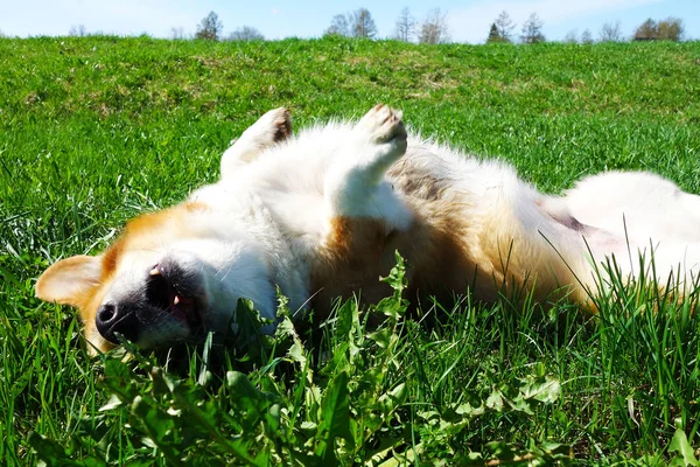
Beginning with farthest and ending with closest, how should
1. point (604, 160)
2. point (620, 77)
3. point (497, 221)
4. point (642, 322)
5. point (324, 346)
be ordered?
point (620, 77), point (604, 160), point (497, 221), point (324, 346), point (642, 322)

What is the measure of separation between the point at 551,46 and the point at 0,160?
61.0ft

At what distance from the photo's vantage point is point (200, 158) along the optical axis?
4789 mm

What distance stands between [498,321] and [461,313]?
0.17 m

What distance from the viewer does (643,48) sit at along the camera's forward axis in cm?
1980

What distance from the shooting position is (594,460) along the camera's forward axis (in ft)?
4.42

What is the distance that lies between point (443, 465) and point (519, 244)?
1381 mm

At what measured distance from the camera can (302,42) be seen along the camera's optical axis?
56.3 feet

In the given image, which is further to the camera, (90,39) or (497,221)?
(90,39)

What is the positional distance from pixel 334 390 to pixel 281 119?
2.39 m

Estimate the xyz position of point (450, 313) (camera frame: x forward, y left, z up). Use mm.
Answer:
(2189, -381, -302)

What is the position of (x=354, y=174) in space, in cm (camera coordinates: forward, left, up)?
(232, -2, 24)

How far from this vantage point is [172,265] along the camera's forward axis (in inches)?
81.6

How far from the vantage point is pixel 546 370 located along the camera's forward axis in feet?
5.48

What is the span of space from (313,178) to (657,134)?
17.4 ft

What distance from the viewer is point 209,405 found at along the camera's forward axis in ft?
3.70

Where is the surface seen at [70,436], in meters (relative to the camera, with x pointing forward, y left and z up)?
(1.39, 0.67, -0.49)

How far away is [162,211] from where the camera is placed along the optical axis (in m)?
2.55

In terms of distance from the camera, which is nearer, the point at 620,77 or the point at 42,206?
the point at 42,206

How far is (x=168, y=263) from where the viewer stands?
81.6 inches

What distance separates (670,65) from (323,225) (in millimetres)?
18051

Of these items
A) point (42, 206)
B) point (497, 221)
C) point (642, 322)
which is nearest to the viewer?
point (642, 322)

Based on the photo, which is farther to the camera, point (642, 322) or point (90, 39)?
point (90, 39)
